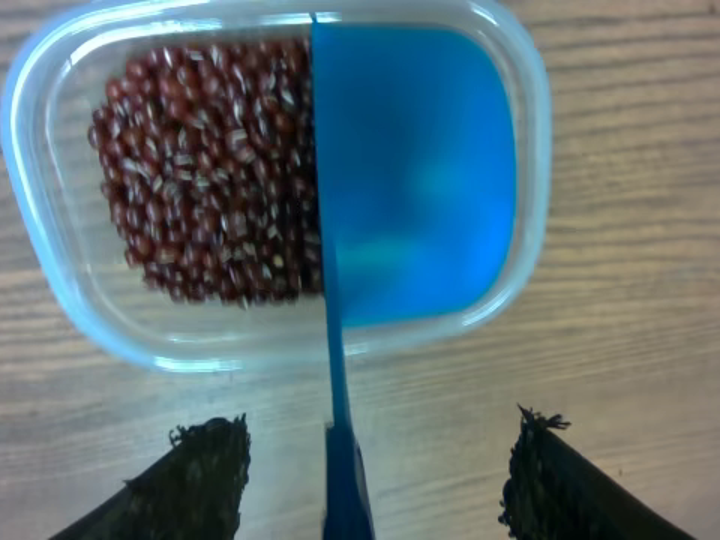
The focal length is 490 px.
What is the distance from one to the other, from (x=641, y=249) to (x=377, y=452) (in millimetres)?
188

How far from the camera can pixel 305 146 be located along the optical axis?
0.17 meters

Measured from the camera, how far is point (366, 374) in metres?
0.26

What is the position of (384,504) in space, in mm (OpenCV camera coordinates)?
(16, 146, 301)

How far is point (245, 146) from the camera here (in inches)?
6.38

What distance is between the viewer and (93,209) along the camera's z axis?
170mm

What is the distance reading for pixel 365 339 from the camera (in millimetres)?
255

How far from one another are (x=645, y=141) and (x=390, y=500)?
0.25 m

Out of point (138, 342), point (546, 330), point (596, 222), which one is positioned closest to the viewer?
point (138, 342)

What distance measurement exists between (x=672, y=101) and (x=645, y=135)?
0.065 feet

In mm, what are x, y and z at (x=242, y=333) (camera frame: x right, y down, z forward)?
(-58, 32, 245)

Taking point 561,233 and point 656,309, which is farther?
point 656,309

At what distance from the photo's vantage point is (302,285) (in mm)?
183

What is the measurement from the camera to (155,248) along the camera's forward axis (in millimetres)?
176

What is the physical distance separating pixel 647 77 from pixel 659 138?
0.104 ft

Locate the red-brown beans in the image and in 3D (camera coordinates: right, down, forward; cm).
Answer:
(210, 165), at (-4.9, -3.5, 16.5)

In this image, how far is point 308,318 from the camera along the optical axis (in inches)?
9.70

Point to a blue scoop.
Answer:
(413, 165)

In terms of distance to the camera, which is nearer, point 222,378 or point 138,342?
point 138,342

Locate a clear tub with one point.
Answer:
(45, 225)
